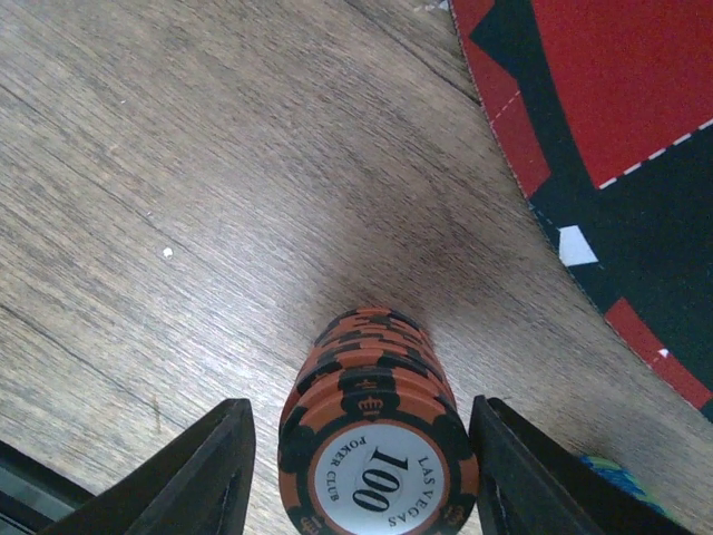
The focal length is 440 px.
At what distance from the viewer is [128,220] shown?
133 mm

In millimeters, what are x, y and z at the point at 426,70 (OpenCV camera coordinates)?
(20, -56, 122)

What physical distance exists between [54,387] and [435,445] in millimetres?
132

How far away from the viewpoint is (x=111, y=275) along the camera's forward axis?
0.137 meters

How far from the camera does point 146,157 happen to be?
5.11 inches

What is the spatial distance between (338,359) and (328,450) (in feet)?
0.059

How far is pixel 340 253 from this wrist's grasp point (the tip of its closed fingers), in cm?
5.4

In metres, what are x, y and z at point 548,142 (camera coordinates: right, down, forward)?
(0.055, -0.035, 0.122)

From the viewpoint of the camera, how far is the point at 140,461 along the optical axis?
14.9 centimetres

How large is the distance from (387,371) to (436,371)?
0.017 meters

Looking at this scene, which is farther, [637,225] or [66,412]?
[66,412]

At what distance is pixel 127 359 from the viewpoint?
0.465ft

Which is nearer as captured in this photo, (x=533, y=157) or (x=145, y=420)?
(x=533, y=157)

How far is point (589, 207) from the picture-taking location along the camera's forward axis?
0.124 metres

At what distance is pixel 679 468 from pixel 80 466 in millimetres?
202

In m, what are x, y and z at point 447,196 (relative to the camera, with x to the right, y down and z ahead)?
(0.027, -0.021, 0.128)

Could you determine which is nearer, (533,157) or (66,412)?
(533,157)

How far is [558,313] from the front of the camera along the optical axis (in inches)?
5.24

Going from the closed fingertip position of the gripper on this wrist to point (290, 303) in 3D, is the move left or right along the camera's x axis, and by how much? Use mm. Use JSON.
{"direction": "left", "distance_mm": 22}

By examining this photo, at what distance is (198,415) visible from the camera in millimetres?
144

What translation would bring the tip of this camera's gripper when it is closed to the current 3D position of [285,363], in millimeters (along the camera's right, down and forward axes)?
(-24, -3, 45)

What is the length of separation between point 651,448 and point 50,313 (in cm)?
20.0

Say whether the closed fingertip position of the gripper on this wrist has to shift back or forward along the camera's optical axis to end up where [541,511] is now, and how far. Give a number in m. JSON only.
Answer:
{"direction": "back", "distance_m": 0.034}

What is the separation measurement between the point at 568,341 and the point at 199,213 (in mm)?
121

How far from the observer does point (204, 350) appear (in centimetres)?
14.0
